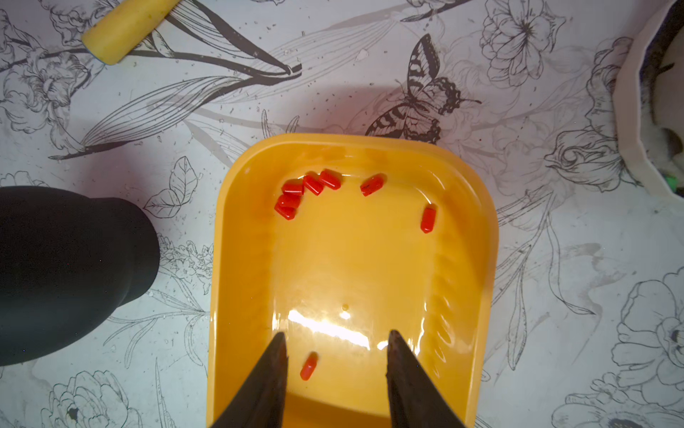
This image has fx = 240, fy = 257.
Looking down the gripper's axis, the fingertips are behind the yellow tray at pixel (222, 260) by 62 mm.
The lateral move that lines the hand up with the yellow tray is 74 mm to the left.
